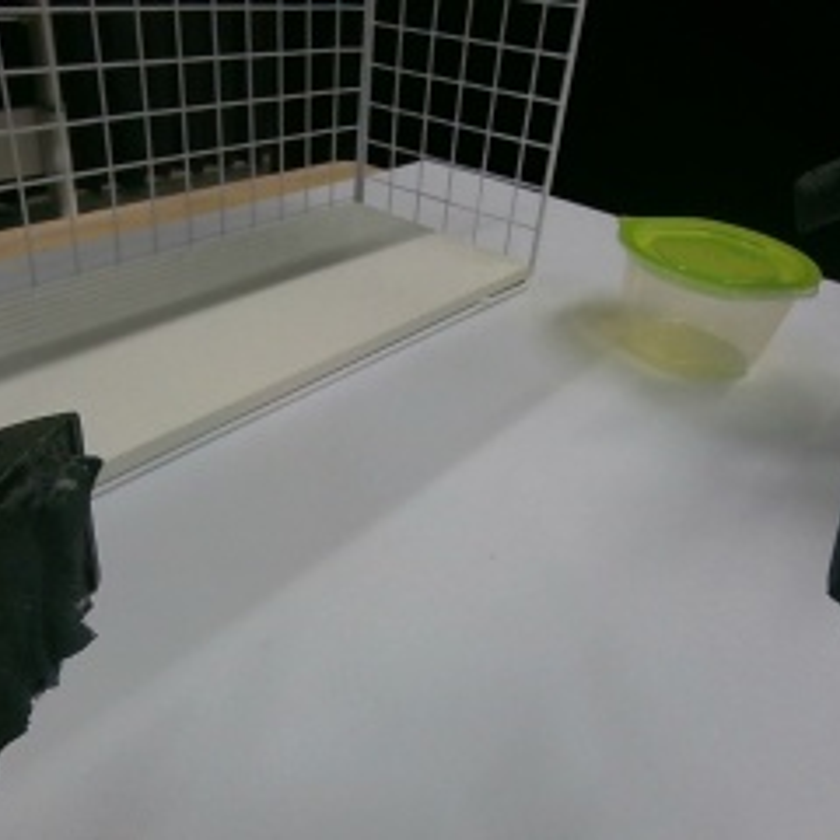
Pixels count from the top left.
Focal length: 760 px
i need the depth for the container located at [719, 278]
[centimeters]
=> I'd say 37.3 cm.
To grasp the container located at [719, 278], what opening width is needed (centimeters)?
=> roughly 8.2 cm
